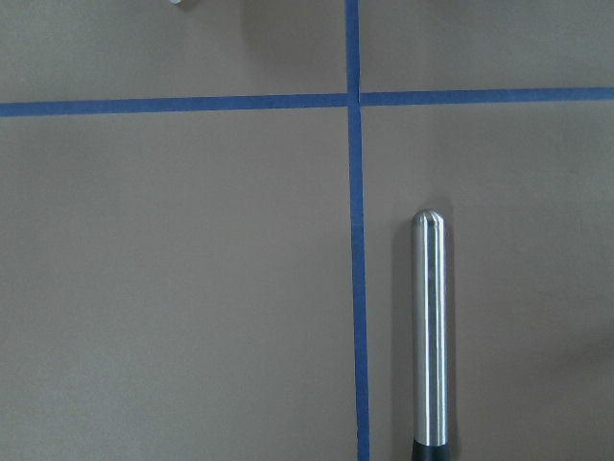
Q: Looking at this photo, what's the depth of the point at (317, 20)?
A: 328 mm
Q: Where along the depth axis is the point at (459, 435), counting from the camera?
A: 354 mm
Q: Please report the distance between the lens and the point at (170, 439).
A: 345 mm
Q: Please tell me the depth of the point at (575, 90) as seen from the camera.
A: 339 mm
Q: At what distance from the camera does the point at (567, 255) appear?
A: 347 mm
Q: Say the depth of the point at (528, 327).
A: 349 mm
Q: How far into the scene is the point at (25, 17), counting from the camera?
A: 321 mm
